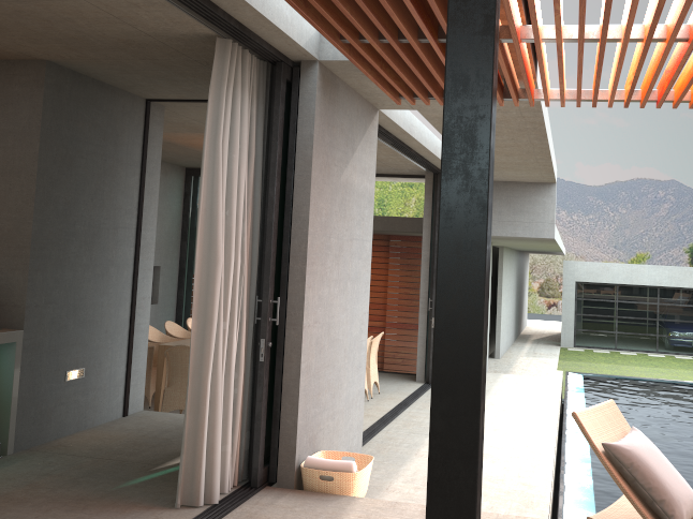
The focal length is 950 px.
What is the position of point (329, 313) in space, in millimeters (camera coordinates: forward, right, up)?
(7350, -128, -410)

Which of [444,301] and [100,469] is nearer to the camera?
[444,301]

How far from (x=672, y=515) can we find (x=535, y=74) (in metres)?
3.15

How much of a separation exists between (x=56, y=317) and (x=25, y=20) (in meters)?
2.62

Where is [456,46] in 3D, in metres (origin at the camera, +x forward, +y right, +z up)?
(2.38, 0.28, 0.54)

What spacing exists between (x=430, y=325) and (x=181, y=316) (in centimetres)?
450

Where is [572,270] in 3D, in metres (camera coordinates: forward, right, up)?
(30.96, 7.31, -0.34)

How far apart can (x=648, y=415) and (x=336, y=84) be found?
7848 millimetres

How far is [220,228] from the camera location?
236 inches

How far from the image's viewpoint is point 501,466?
9.17m

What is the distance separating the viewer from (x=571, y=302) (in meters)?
31.0

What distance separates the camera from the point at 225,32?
572cm

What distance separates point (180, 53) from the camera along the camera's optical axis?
21.7 feet

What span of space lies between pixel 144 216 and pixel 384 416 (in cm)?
413

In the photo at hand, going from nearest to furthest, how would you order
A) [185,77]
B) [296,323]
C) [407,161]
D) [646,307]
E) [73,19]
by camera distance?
1. [73,19]
2. [296,323]
3. [185,77]
4. [407,161]
5. [646,307]

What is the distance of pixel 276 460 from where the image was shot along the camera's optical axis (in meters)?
6.69

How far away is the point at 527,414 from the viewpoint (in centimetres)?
1239

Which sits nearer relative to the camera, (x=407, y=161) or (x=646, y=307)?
(x=407, y=161)

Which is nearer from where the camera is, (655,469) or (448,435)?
(448,435)

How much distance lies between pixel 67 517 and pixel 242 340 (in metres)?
1.56

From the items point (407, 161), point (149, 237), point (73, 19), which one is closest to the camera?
point (73, 19)

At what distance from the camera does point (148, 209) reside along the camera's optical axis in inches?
357

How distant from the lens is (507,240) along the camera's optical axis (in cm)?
1898
